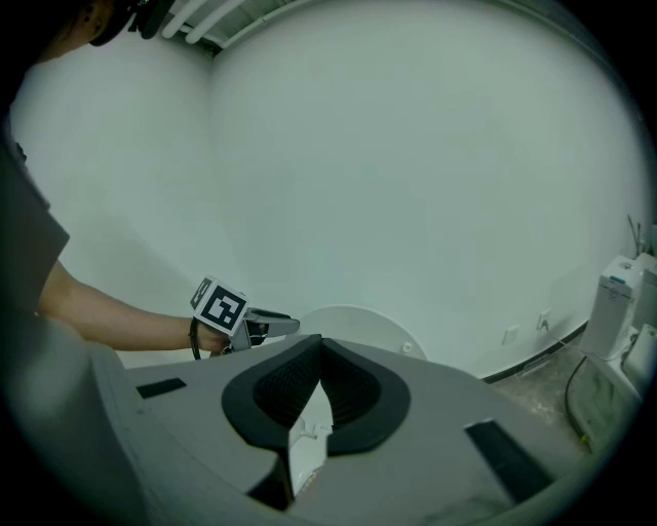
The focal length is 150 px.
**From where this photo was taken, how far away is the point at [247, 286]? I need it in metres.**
0.739

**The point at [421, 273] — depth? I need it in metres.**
0.489

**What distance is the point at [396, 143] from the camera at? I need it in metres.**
0.416

